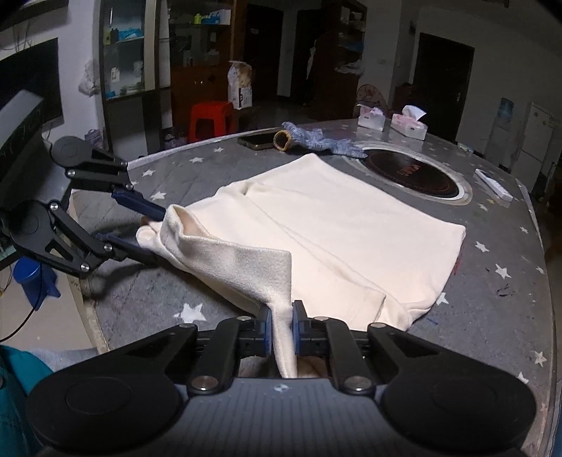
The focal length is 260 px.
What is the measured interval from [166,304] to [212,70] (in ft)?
7.744

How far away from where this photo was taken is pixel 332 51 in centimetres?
296.1

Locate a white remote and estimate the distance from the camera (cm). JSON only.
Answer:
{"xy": [494, 183], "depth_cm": 49.8}

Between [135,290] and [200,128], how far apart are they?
6.633 feet

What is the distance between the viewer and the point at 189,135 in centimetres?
189.1

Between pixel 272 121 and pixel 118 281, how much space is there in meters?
3.559

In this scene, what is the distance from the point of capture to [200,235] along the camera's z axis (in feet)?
0.620

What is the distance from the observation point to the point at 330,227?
28.2 centimetres

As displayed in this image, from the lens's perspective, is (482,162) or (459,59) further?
(459,59)

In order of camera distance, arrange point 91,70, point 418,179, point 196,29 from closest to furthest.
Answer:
point 418,179 < point 91,70 < point 196,29

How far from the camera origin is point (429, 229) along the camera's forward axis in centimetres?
29.3

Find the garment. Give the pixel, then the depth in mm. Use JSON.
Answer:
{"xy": [344, 225], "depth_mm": 289}

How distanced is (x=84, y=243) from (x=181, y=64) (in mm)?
2309

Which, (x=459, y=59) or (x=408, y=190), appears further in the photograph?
(x=459, y=59)

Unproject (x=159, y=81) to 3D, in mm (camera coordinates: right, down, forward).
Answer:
(-886, -1184, 1491)

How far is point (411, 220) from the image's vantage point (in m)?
0.308

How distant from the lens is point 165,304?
195mm

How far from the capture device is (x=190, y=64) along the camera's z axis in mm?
1856

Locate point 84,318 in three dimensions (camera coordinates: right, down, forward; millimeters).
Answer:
(-167, 64, 169)
